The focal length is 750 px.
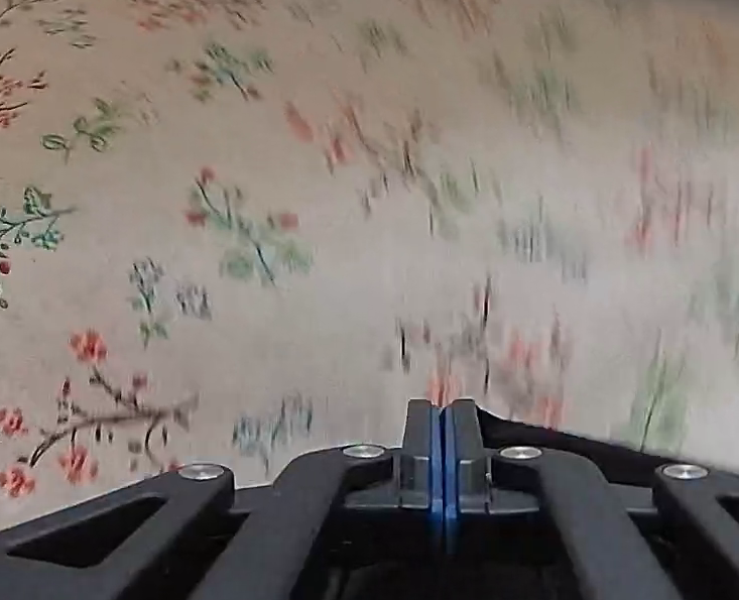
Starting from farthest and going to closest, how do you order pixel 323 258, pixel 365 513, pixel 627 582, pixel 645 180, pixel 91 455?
pixel 645 180, pixel 323 258, pixel 91 455, pixel 365 513, pixel 627 582

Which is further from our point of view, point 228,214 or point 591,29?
point 591,29

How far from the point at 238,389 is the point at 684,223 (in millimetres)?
162

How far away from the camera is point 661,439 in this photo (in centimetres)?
19.5

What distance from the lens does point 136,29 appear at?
0.900 feet

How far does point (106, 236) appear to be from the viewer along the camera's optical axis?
21.5 centimetres

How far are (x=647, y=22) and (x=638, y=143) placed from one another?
100 mm

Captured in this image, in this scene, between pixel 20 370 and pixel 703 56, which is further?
pixel 703 56

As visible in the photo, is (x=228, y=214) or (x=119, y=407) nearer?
(x=119, y=407)

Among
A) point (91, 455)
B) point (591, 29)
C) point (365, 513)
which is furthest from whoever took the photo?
point (591, 29)

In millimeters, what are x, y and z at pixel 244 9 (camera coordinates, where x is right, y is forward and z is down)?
(-54, 290, -119)

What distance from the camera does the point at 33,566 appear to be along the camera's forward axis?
2.79 inches

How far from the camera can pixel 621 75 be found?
0.296 meters

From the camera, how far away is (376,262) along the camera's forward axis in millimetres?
221

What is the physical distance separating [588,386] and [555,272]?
41 mm

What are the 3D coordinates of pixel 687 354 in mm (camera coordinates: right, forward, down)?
(96, 212, 18)

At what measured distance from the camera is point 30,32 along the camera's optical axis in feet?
0.875

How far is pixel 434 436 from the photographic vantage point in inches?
4.68

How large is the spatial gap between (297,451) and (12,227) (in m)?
0.113

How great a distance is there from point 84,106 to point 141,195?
5.0cm

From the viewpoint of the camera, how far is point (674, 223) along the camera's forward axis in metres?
0.245

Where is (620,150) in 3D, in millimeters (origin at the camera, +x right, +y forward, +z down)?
(94, 265, -55)

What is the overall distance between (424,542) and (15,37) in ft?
0.861
